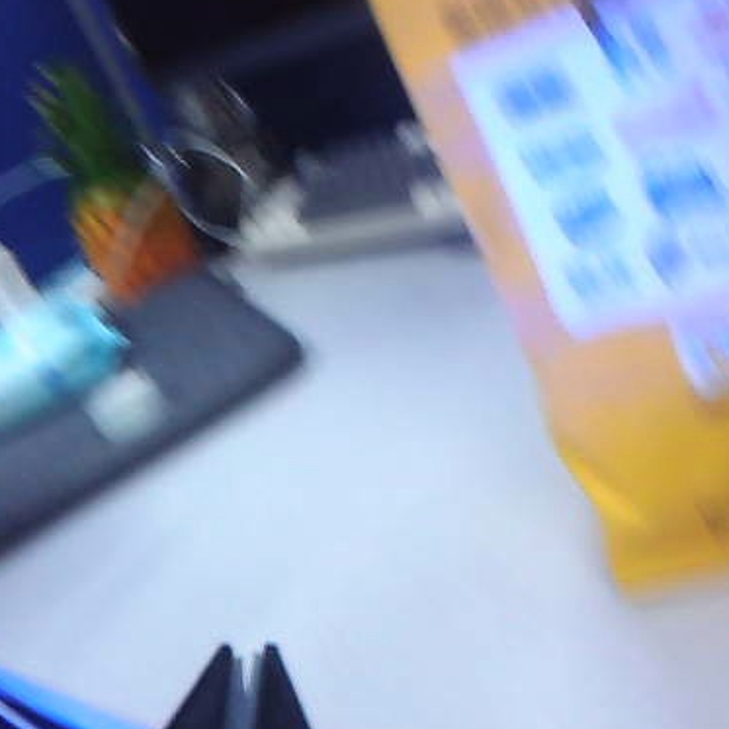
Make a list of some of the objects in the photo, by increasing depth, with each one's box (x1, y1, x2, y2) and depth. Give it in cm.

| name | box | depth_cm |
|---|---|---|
| keyboard | [242, 123, 465, 258] | 74.6 |
| pineapple | [29, 64, 197, 303] | 81.2 |
| white cable | [104, 178, 168, 293] | 81.7 |
| white cable | [139, 133, 258, 250] | 83.1 |

